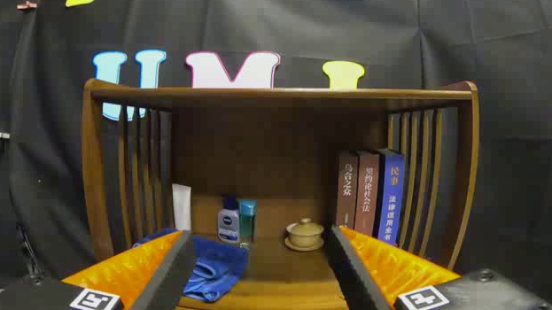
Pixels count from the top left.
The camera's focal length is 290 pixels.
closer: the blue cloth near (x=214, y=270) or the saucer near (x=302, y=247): the blue cloth
